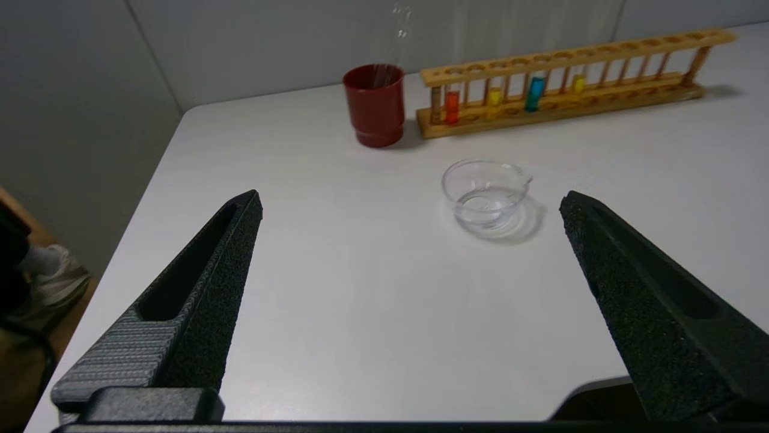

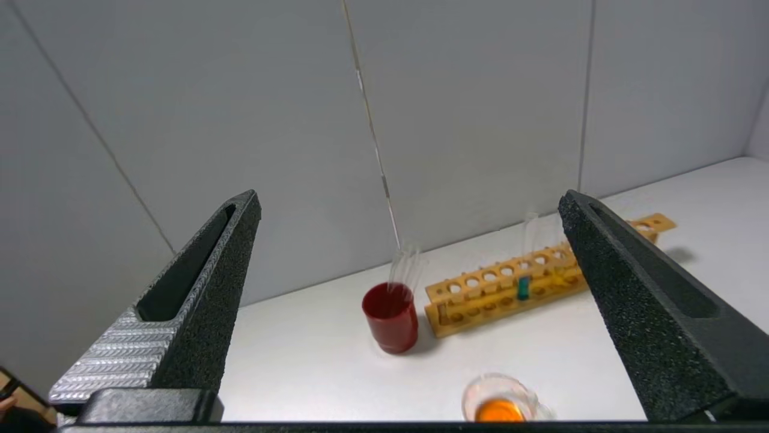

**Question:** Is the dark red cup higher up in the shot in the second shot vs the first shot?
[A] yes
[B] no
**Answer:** B

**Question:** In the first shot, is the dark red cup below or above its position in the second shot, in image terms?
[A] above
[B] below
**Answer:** A

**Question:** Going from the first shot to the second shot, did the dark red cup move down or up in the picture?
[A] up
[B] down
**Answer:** B

